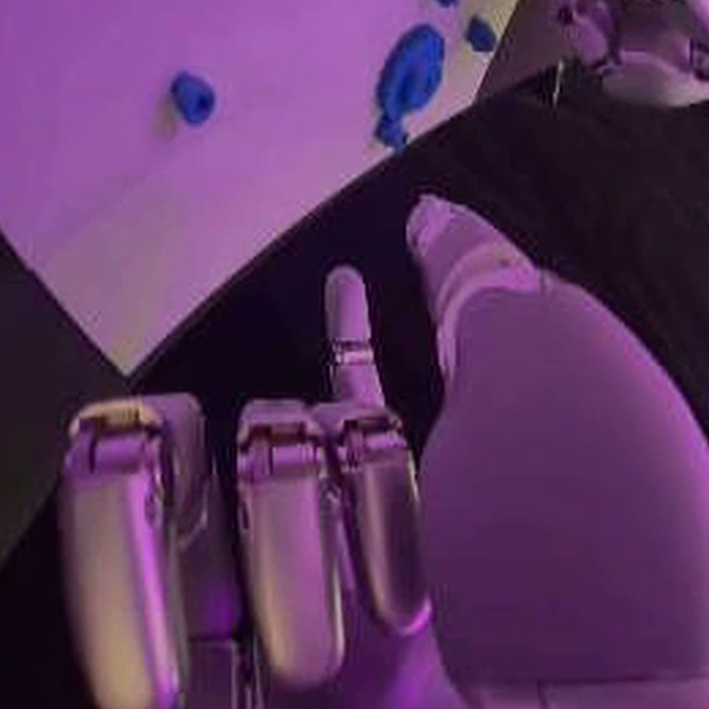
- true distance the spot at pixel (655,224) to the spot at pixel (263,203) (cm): 122
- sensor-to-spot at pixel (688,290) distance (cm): 81
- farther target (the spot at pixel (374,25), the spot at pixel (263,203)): spot at pixel (263,203)
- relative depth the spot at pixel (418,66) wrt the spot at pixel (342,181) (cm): -6
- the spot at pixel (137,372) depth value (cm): 22
